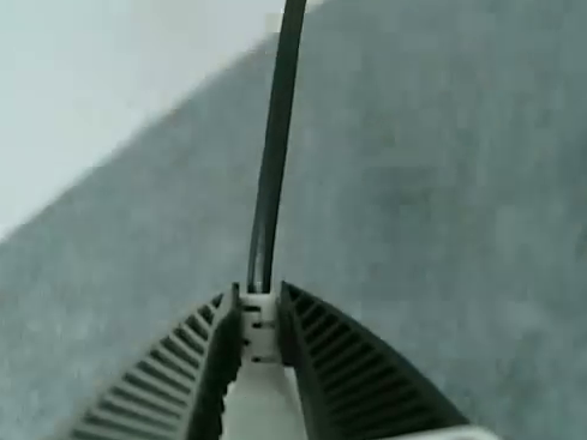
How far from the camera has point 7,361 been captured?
0.388 metres

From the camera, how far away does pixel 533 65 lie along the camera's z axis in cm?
34.9

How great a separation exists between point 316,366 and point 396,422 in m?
0.022

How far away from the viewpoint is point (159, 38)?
409 millimetres

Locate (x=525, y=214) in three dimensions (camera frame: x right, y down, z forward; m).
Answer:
(0.138, -0.004, 0.323)

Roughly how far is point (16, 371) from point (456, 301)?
30.2 cm

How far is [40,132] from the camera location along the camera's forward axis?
420 millimetres

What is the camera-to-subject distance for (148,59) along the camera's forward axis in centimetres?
41.3

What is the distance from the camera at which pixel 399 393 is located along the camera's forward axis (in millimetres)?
85

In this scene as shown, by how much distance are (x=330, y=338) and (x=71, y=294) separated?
1.083ft

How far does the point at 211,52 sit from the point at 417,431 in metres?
0.383

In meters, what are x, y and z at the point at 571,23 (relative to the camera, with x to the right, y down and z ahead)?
(0.183, -0.129, 0.352)

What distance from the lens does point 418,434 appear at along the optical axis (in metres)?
0.076

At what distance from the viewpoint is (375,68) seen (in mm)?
377

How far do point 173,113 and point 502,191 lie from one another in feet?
0.791

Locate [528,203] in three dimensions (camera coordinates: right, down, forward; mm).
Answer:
(141, -10, 324)

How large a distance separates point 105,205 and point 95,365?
0.113m

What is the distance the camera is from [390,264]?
33.5 cm
